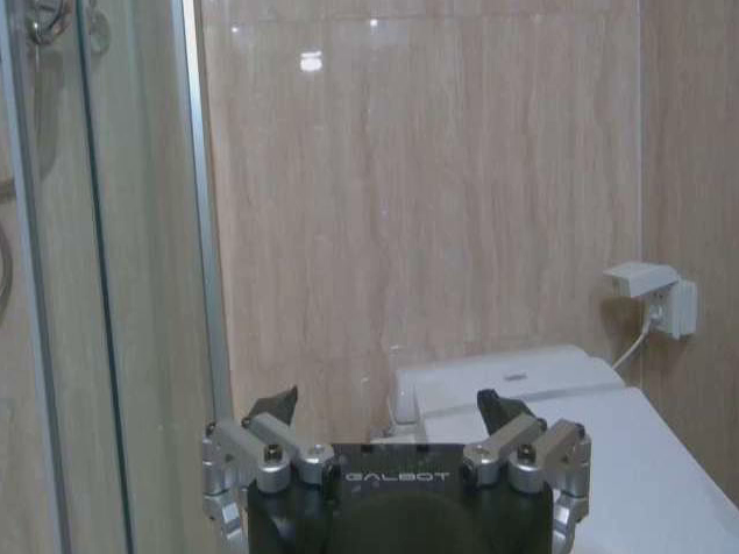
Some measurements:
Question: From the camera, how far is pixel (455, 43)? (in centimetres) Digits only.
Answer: 89.8

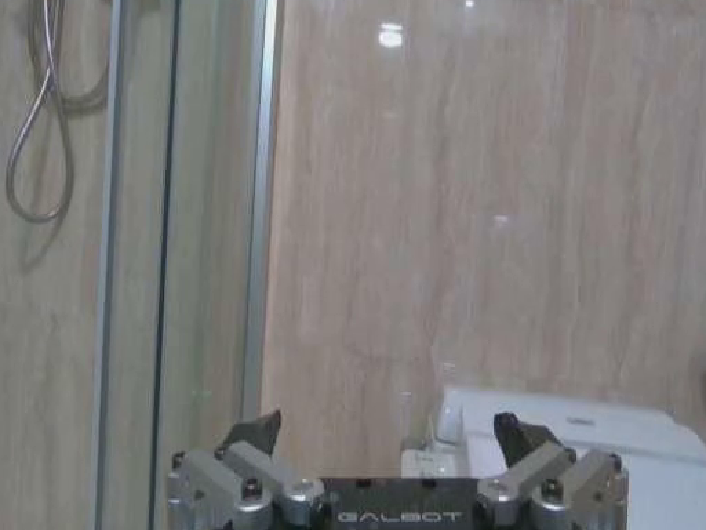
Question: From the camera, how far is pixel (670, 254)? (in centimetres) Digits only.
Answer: 89.8

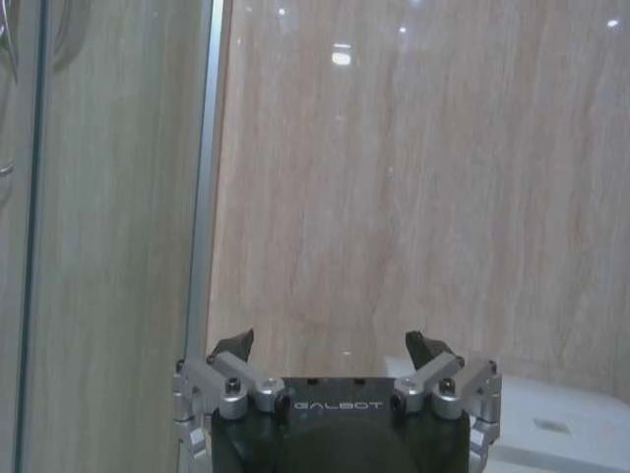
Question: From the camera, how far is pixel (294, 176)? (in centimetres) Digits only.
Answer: 68.4

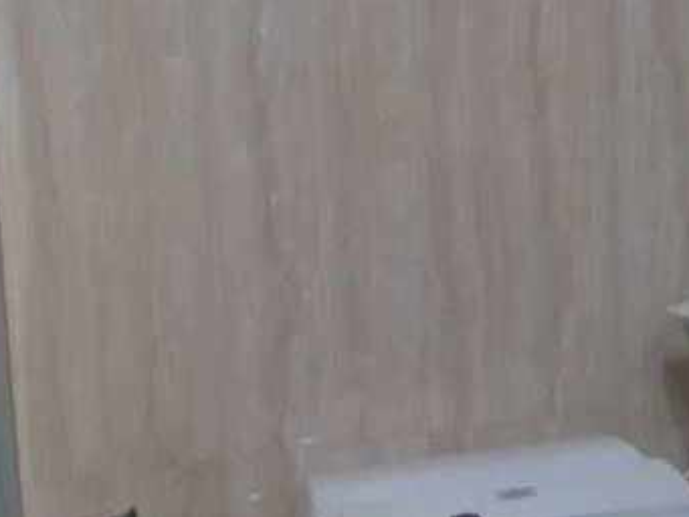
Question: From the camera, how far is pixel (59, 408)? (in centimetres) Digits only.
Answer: 83.1

